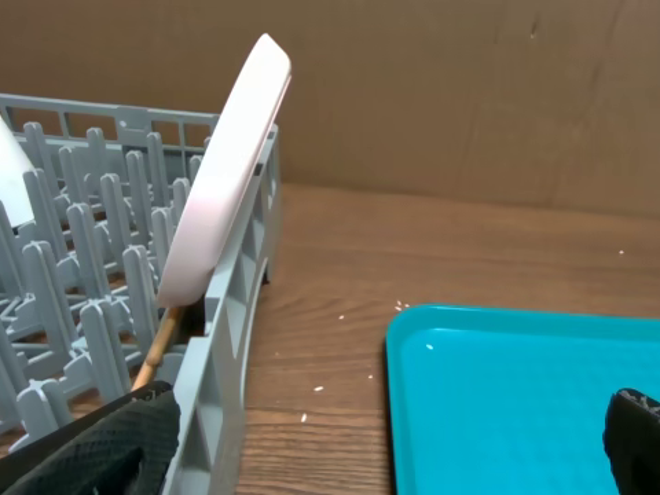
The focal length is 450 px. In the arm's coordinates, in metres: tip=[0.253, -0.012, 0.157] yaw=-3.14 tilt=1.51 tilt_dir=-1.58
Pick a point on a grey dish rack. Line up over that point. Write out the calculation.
Grey dish rack: pixel (33, 289)
Where the gripper would land: below the picture
Gap right in the picture ≈ -0.203 m
Gap up in the picture ≈ 0.151 m
Picture right, in the arm's axes = (cos(yaw), sin(yaw)) = (cos(-3.14), sin(-3.14)) = (-1.000, -0.002)
Picture up, in the arm's axes = (-sin(yaw), cos(yaw)) = (0.002, -1.000)
Move = gap right × picture right + gap up × picture up = -0.203 × (-1.000, -0.002) + 0.151 × (0.002, -1.000) = (0.203, -0.151) m
Goal = tip + move = (0.253, -0.012) + (0.203, -0.151) = (0.456, -0.163) m
Length of the move = √(0.203² + (-0.151)²) = 0.253 m
Already lined up (within 0.02 m)? 0.253 ≥ 0.02, so no
